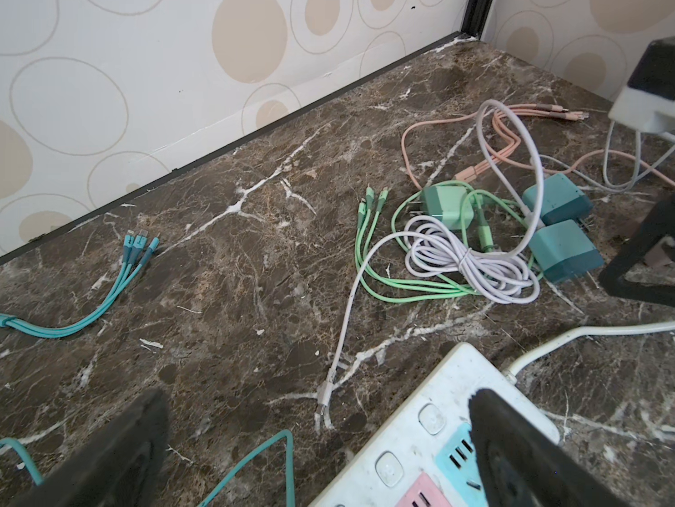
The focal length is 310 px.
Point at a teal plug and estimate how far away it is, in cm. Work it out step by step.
Location: (566, 255)
Edge pixels: (538, 264), (588, 238)
Apparent size = sqrt((588 - 538)^2 + (264 - 238)^2) = 56 px
Actual size: about 4.8 cm
Distance = focal length * actual size / apparent size = 310 * 4.8 / 56 = 26.6 cm
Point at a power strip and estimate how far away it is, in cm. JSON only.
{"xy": [415, 466], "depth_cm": 19.8}
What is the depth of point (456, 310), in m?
0.280
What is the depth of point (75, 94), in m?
0.335
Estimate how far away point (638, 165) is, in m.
0.340
